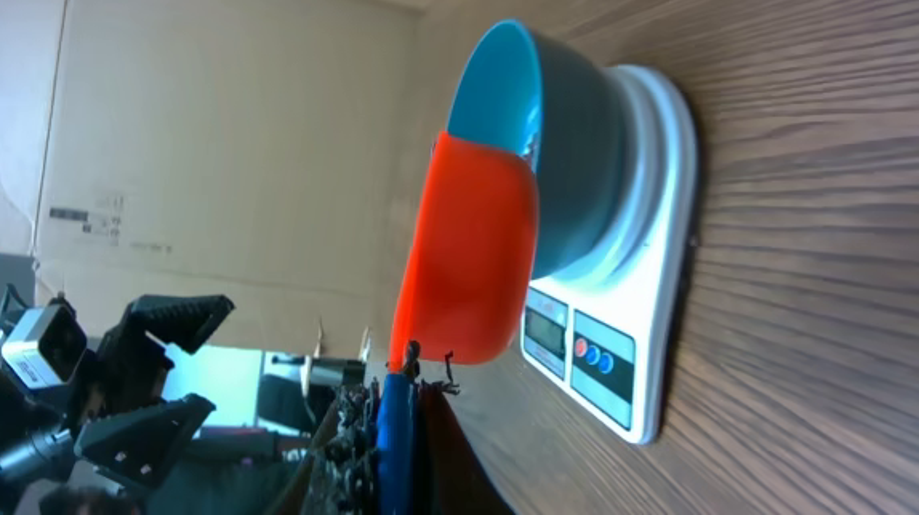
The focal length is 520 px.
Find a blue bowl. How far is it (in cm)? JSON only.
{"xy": [553, 106], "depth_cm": 25.3}
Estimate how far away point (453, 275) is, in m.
0.121
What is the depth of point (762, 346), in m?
0.236
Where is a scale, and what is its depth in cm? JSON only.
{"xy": [596, 325], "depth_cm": 32.4}
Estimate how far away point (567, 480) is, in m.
0.369
